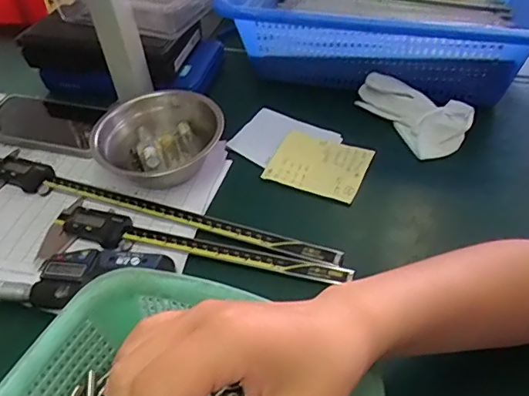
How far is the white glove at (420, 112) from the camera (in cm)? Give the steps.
Opposite edges: (355, 101), (463, 141)
Real size ≈ 12.6 cm
Size in pixels = √((463 − 355)² + (141 − 101)²) = 115 px
Focal length ≈ 520 px
Distance = focal length × real size ÷ size in pixels = 520 × 12.6 ÷ 115 = 57.0 cm
